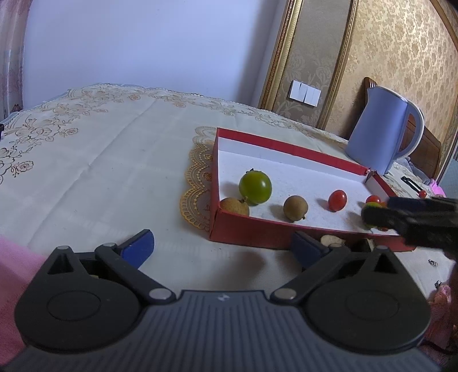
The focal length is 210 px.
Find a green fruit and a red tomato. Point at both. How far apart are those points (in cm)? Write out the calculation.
Green fruit: pixel (255, 185), depth ≈ 21.1 cm
Red tomato: pixel (337, 199), depth ≈ 24.3 cm
Difference across the image ≈ 11.6 cm
Depth difference = 24.3 - 21.1 = 3.2 cm
Straight-line distance = √(difference across the image² + depth difference²) = √(11.6² + 3.2²) = 12.0 cm
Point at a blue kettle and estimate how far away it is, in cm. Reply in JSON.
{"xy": [374, 142], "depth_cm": 45.4}
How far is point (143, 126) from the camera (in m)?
0.347
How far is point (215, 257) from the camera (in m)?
0.157
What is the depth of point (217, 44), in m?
0.806
